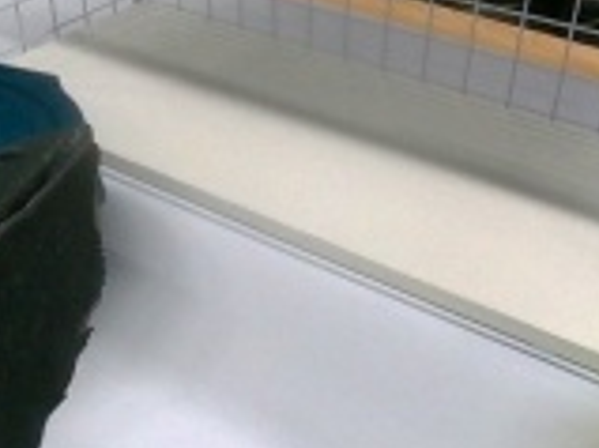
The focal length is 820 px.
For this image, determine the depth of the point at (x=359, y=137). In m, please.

0.412m

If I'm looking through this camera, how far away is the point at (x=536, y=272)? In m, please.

0.332m

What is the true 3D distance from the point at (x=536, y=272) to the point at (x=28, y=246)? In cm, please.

28.2cm

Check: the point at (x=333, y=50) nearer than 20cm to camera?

no

